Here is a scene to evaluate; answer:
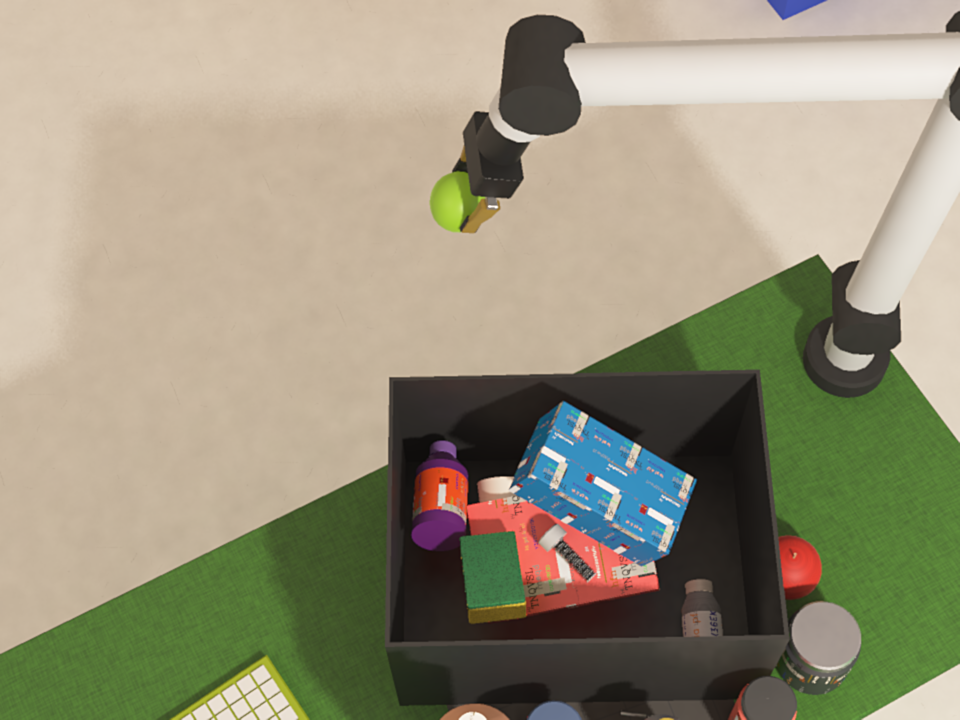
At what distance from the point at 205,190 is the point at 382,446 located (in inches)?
24.49

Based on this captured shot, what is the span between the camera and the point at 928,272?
8.949 feet

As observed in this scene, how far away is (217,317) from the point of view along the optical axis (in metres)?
2.71

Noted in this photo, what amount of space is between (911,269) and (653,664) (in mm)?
506

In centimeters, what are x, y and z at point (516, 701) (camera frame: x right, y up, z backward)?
(4.1, -37.9, -171.3)

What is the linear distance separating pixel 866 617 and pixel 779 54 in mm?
696

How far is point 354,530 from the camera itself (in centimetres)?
182.1

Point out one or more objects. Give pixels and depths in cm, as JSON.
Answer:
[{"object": "sponge", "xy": [492, 577], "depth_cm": 163.2}, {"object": "bolt", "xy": [566, 551], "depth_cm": 166.4}]

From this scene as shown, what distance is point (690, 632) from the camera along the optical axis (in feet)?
5.62

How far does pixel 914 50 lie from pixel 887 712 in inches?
51.38

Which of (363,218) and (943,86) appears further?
(363,218)

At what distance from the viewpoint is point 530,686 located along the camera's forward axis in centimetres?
166.0

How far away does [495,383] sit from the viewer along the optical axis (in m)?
1.67

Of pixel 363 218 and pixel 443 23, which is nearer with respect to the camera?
pixel 363 218

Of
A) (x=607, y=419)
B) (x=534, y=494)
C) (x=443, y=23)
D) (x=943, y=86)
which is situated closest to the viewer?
(x=943, y=86)

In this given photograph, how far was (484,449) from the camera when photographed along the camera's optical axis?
1.83 m

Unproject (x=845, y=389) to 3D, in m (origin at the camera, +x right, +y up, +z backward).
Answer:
(0.442, -0.036, -1.866)

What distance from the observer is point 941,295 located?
2706 mm
